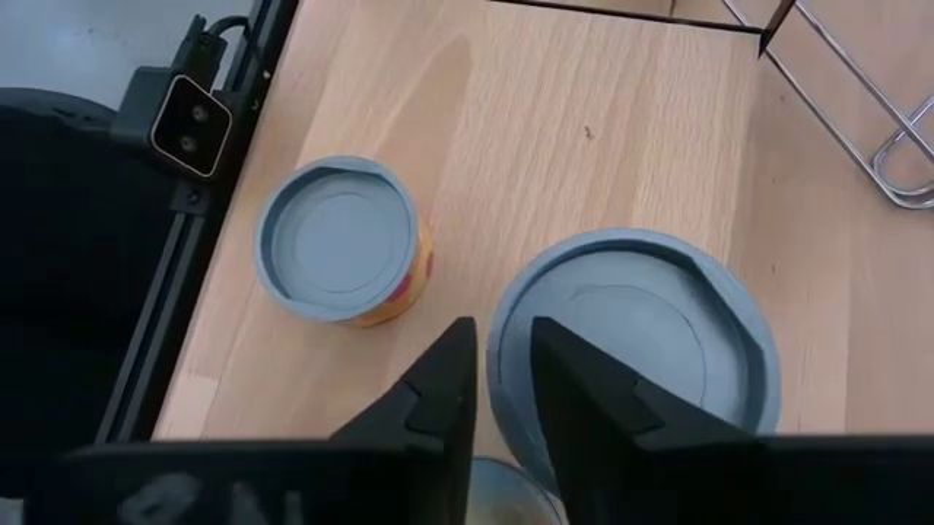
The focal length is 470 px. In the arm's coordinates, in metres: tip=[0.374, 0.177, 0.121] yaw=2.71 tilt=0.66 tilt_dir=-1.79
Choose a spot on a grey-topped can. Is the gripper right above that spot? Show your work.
Grey-topped can: at (629, 350)
Spot straight below the gripper: (512, 343)
Error right in the picture ~ 0.027 m
Error up in the picture ~ -0.001 m
Picture right, in the arm's axes = (cos(yaw), sin(yaw)) = (cos(2.71), sin(2.71)) = (-0.908, 0.418)
Picture up, in the arm's axes = (-sin(yaw), cos(yaw)) = (-0.418, -0.908)
Move = error right * picture right + error up * picture up = 0.027 * (-0.908, 0.418) + (-0.001) * (-0.418, -0.908) = (-0.024, 0.012) m
New position = tip + move = (0.374, 0.177) + (-0.024, 0.012) = (0.350, 0.189) m
Length of the move = sqrt((-0.024)**2 + 0.012**2) = 0.027 m
Lined up (within 0.02 m)? 0.027 >= 0.02, so no
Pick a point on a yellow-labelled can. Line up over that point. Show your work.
Yellow-labelled can: at (343, 241)
Spot straight below the gripper: (512, 343)
Error right in the picture ~ -0.068 m
Error up in the picture ~ 0.048 m
Picture right, in the arm's axes = (cos(yaw), sin(yaw)) = (cos(2.71), sin(2.71)) = (-0.908, 0.418)
Picture up, in the arm's axes = (-sin(yaw), cos(yaw)) = (-0.418, -0.908)
Move = error right * picture right + error up * picture up = -0.068 * (-0.908, 0.418) + 0.048 * (-0.418, -0.908) = (0.042, -0.072) m
New position = tip + move = (0.374, 0.177) + (0.042, -0.072) = (0.416, 0.105) m
Length of the move = sqrt(0.042**2 + (-0.072)**2) = 0.083 m
Already lined up (within 0.02 m)? 0.083 >= 0.02, so no
